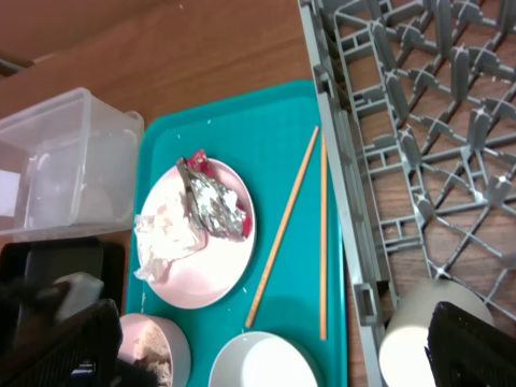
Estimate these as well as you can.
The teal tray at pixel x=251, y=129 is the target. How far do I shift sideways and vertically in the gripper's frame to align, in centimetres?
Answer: Move the gripper 3.1 centimetres left and 4.1 centimetres down.
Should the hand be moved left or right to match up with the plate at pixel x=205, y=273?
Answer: Looks like left.
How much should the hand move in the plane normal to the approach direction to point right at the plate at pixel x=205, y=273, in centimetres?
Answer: Aligning the claw with the plate at pixel x=205, y=273 in gripper coordinates takes 8.5 centimetres left and 19.9 centimetres down.
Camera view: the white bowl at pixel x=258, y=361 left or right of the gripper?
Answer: Hmm, left.
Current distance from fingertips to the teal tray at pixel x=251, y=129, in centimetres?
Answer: About 37.0 centimetres.
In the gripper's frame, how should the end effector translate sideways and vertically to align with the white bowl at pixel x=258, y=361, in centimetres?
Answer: Go 1.7 centimetres left and 24.6 centimetres down.
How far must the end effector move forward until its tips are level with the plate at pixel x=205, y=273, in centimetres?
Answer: 27.8 centimetres or so.
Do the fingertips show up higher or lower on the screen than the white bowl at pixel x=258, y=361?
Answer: The fingertips are higher in the photo.
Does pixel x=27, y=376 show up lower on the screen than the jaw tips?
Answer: Yes.
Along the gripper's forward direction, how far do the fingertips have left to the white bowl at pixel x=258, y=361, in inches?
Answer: Close to 7.5 inches.
